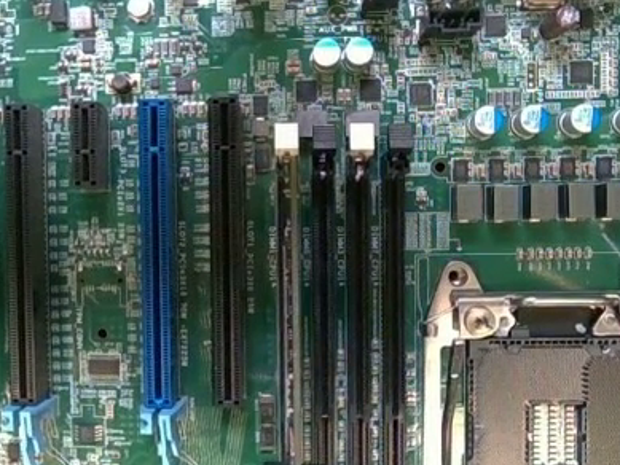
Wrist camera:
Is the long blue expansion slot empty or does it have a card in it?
empty
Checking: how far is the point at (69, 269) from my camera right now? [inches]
7.4
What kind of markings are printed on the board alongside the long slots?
small white lettering
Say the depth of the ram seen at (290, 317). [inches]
7.4
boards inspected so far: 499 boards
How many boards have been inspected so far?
499 boards
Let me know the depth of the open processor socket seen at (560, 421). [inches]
7.5
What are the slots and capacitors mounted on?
a green circuit board
